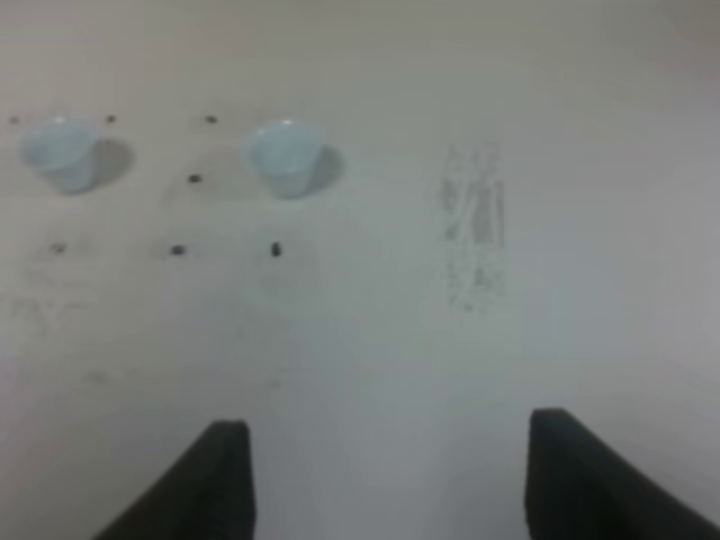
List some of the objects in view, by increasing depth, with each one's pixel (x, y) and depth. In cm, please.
1. small white plastic cup: [285, 154]; 49.6 cm
2. small white plastic cup: [60, 150]; 50.5 cm

